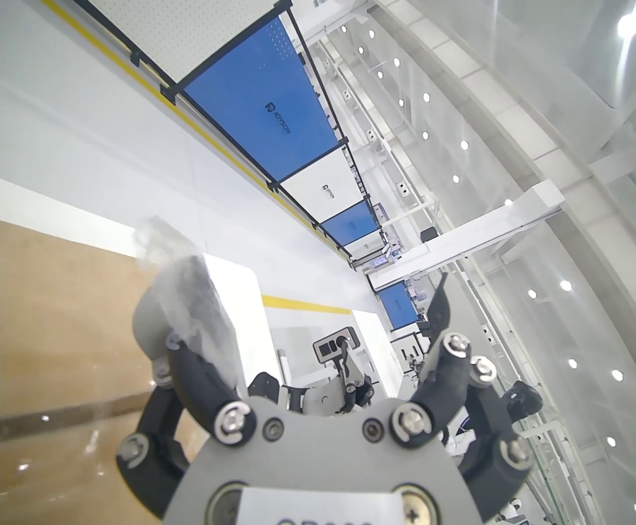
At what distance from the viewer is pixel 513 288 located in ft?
19.168

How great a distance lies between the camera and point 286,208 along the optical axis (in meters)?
3.447

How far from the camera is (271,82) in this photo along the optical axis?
201.2 centimetres

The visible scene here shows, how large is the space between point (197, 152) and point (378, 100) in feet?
22.439

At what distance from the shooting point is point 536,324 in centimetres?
549.0

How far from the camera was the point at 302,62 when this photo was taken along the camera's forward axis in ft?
6.367

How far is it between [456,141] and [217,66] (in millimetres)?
6015

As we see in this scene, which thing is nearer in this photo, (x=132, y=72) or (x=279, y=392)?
(x=279, y=392)

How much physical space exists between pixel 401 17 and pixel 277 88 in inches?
255.46

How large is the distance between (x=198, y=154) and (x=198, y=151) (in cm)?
3.8

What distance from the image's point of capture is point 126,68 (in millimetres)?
1489

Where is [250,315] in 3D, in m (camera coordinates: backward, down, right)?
(-0.571, 0.128, -0.178)

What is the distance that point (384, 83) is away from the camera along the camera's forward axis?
6781 millimetres

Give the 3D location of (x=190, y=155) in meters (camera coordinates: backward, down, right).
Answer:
(-1.804, -0.830, -1.043)

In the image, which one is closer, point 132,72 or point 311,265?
point 132,72

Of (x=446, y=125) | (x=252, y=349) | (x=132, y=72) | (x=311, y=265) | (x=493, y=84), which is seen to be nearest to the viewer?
(x=252, y=349)

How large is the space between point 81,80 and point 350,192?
3.150 metres

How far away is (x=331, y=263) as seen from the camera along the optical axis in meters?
4.373

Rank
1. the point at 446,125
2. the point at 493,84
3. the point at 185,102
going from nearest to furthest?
the point at 185,102 < the point at 493,84 < the point at 446,125

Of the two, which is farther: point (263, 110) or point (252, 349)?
point (263, 110)

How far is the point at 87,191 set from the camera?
0.957 metres

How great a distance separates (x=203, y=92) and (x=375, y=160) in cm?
529.9

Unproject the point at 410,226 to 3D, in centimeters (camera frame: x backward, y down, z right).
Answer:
(-659.0, -99.6, 239.4)
